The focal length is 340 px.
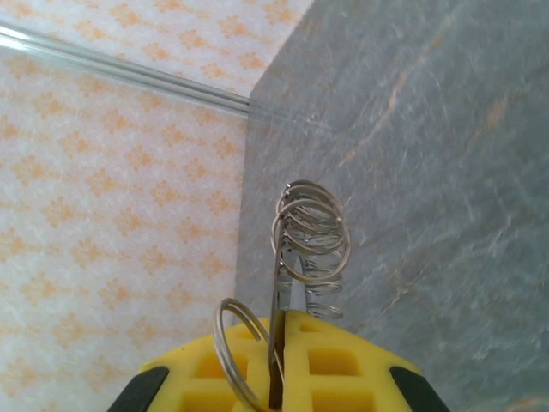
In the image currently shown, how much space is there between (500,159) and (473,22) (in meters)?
0.116

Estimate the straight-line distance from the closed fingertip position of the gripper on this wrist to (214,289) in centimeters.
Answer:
66.7

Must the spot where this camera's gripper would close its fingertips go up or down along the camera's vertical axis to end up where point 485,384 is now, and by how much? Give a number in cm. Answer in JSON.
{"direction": "down", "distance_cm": 7.7}

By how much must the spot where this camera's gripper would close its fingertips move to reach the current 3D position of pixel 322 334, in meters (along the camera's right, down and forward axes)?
(0.010, -0.005, -0.017)

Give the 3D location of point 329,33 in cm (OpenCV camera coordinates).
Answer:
(7.3, -23.9, 47.2)

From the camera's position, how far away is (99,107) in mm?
714

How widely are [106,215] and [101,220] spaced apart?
1.4cm

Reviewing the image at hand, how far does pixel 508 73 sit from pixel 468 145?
52 mm

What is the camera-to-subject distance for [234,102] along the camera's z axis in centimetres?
83.7

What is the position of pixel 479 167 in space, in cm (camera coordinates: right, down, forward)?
(14.1, -2.5, 23.2)

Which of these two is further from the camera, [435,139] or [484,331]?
[435,139]

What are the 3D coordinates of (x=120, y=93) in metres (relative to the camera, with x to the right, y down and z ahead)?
(-0.350, -0.243, 0.740)

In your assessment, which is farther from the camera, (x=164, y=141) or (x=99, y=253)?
(x=164, y=141)

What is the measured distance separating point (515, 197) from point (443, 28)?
0.163 meters

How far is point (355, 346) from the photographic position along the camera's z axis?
0.071 m

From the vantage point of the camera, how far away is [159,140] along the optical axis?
754 millimetres

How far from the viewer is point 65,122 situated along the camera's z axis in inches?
26.72

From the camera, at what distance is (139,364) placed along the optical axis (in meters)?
0.632

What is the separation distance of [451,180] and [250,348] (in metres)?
0.231

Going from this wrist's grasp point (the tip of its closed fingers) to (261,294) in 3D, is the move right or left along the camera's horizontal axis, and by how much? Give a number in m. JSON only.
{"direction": "left", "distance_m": 0.027}

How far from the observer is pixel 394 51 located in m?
0.337

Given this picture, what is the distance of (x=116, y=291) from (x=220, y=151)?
1.252ft

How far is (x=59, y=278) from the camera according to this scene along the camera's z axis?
61.0 cm

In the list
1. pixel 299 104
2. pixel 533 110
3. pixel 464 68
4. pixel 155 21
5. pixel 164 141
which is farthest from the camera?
pixel 164 141

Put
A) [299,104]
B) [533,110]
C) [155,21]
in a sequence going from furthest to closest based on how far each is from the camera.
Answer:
[155,21] > [299,104] > [533,110]

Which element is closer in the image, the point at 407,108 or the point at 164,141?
the point at 407,108

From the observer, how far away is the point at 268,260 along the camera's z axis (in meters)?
0.536
